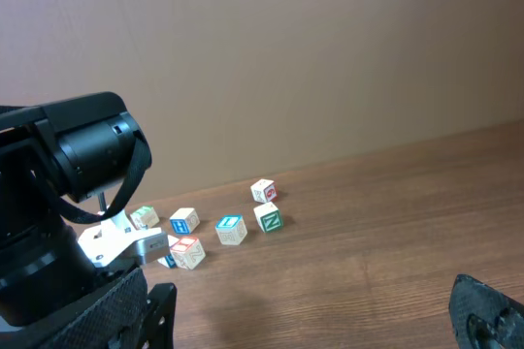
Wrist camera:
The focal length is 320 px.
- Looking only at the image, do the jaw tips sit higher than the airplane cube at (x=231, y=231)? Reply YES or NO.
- NO.
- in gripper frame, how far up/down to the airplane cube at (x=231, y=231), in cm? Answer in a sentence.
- The up/down offset of the airplane cube at (x=231, y=231) from the tool axis, in the tool frame, is 18.2 cm down.
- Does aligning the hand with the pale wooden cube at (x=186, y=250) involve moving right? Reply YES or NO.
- NO
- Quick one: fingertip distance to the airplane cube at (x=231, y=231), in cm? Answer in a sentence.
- The airplane cube at (x=231, y=231) sits 35.6 cm from the gripper's fingertips.
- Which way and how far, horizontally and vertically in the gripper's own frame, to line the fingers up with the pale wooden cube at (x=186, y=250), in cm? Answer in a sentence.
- The in-plane displacement from the gripper axis to the pale wooden cube at (x=186, y=250) amounts to 14.8 cm to the left and 19.0 cm down.
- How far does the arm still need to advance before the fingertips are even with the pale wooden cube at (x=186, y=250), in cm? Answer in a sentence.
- The approach depth from the fingertips to the pale wooden cube at (x=186, y=250) is about 25.8 cm.
